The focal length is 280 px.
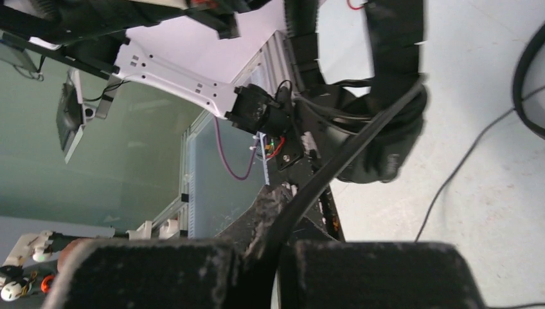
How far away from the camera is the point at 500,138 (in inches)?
12.22

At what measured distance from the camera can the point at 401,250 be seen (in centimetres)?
3.3

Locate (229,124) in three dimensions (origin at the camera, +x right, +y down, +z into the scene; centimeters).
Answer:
(-13.4, -9.0, 82.7)

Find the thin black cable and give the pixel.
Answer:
[359,138]

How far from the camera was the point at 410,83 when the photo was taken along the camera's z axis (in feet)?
0.47

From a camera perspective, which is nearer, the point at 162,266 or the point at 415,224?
the point at 162,266

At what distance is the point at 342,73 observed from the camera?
1.730 ft

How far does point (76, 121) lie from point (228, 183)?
1.292 ft

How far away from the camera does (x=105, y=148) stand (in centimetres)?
138.7

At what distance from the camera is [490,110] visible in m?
0.33

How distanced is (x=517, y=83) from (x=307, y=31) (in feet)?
0.79

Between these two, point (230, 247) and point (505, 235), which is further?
point (505, 235)

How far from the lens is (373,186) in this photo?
41.6 centimetres

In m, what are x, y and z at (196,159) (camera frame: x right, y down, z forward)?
(-0.265, 0.017, 0.943)

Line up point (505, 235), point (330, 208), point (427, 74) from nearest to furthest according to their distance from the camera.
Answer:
point (505, 235), point (427, 74), point (330, 208)

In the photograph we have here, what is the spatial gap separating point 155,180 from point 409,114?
1.73m

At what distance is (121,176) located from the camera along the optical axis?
62.24 inches

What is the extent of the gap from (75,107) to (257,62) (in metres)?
0.47
